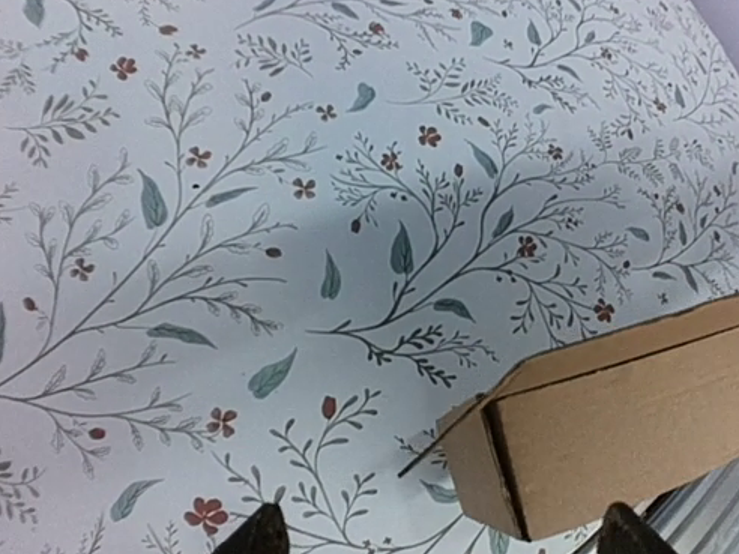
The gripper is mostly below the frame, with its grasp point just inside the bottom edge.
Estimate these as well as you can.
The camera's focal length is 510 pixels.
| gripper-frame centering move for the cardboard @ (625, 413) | 6.1 centimeters to the right; 2.4 centimeters down |
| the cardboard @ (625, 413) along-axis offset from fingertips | 6.3 centimeters |
